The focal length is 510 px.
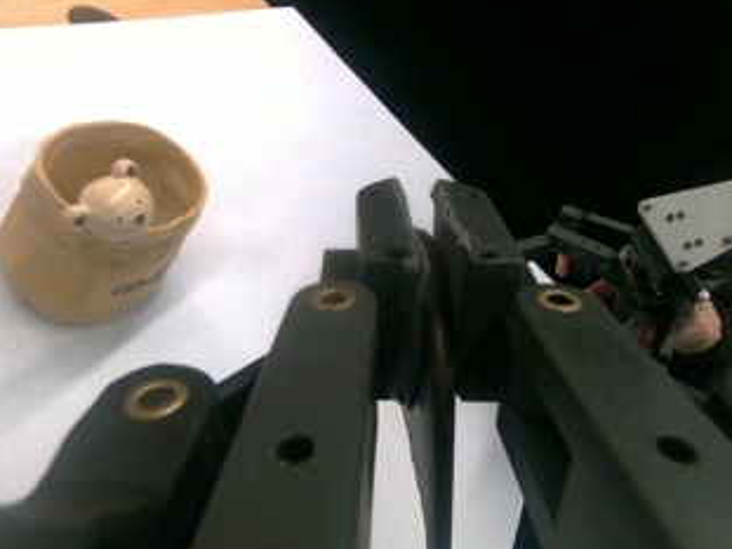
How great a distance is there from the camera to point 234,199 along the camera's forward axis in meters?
0.387

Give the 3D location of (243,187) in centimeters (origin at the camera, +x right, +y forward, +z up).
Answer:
(-9.5, 40.0, 6.8)

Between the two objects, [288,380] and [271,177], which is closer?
[288,380]

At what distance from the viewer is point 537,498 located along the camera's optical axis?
75 mm

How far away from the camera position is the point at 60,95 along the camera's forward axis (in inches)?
13.56

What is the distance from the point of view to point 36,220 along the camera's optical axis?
22.7 centimetres

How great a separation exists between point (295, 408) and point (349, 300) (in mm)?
26

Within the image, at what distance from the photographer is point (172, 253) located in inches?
10.77

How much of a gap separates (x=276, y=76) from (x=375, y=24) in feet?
2.600

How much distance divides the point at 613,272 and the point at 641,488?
35.7 cm

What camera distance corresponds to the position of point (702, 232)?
30.7 cm

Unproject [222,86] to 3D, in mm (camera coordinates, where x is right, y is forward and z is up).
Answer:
(-126, 452, 166)

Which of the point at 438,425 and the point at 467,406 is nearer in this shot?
the point at 438,425

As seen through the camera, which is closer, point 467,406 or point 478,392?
point 478,392

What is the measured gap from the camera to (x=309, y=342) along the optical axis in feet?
0.237

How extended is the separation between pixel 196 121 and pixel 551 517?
15.98 inches

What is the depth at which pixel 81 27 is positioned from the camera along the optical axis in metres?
0.389

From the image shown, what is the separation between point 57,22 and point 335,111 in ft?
0.819

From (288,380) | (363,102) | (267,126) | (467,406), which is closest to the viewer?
(288,380)

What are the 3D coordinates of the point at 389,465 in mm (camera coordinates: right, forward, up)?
(16, 338, -126)

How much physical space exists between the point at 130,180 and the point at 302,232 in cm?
20.6

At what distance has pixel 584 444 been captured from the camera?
59 mm

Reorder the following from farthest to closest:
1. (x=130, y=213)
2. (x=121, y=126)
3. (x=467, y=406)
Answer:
(x=467, y=406) > (x=121, y=126) > (x=130, y=213)
